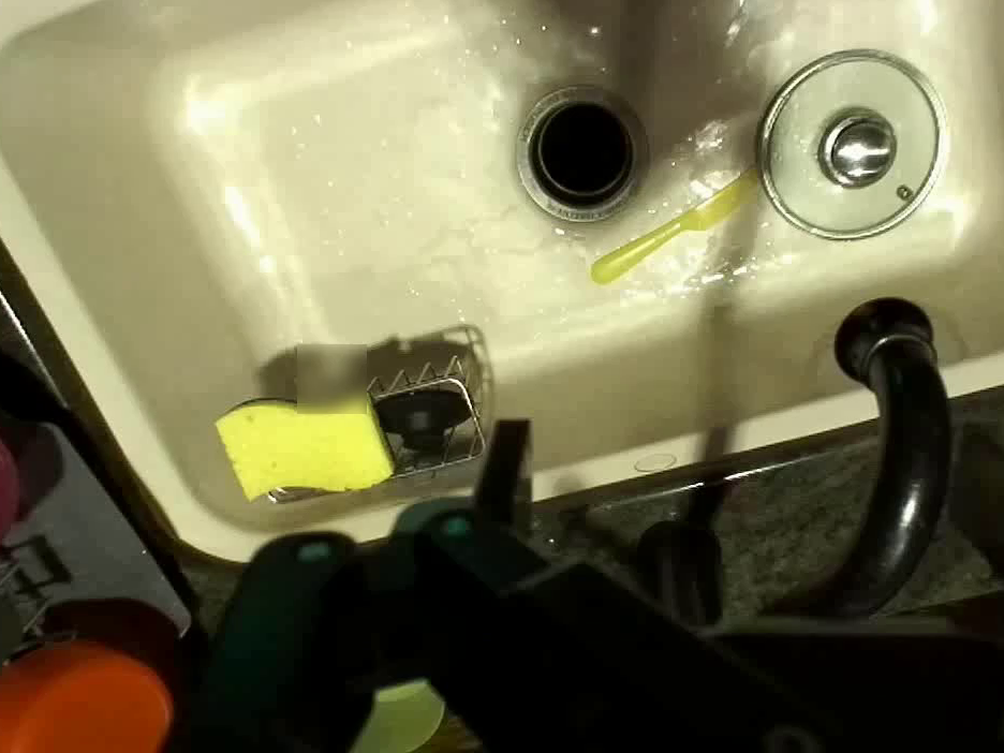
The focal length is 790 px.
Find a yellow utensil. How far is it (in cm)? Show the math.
Pixel: (676, 229)
Edge pixels: (592, 280), (756, 183)
Span in the image = √((756 - 592)² + (280 - 183)²) = 191 px
Physical span ≈ 16.5 cm
Depth = focal length · physical span / span in the image = 790 · 16.5 / 191 = 68.2 cm
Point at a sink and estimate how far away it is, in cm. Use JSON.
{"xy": [360, 206], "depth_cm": 68.9}
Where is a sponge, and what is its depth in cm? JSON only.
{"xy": [305, 448], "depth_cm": 59.0}
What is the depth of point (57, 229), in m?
0.527
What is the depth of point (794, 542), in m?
0.550
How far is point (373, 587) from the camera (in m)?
0.110
